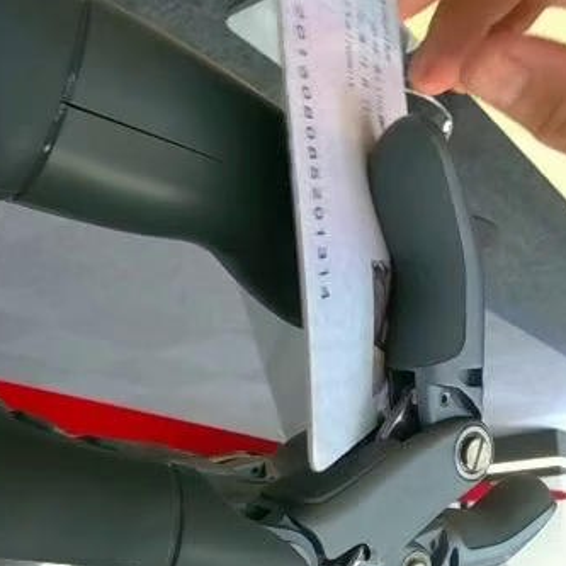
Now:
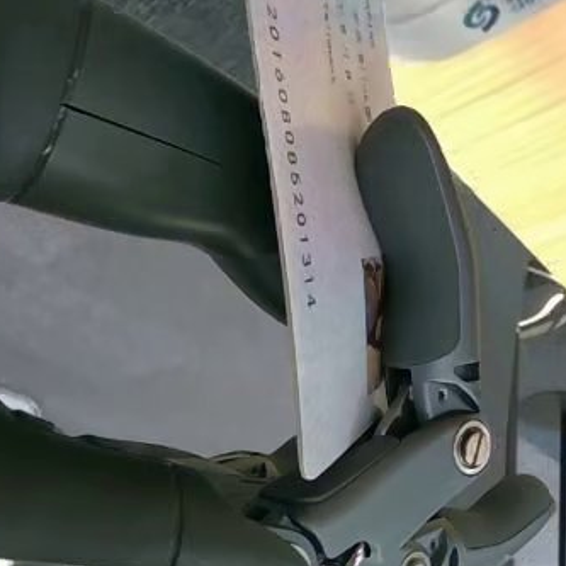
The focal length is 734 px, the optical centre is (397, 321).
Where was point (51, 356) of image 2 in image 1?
out of view
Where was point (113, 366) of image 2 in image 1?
out of view
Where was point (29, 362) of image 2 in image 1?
out of view
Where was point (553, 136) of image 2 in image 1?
out of view
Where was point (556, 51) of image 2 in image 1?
out of view
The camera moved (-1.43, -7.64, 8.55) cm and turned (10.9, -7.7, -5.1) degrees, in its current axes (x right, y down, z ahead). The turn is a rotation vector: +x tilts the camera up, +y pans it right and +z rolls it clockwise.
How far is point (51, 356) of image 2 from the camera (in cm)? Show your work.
Match in image 1: out of view, so can't triangulate
Estimated depth ≈ 250.4 cm
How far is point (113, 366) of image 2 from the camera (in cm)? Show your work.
Match in image 1: out of view, so can't triangulate
Estimated depth ≈ 252.2 cm
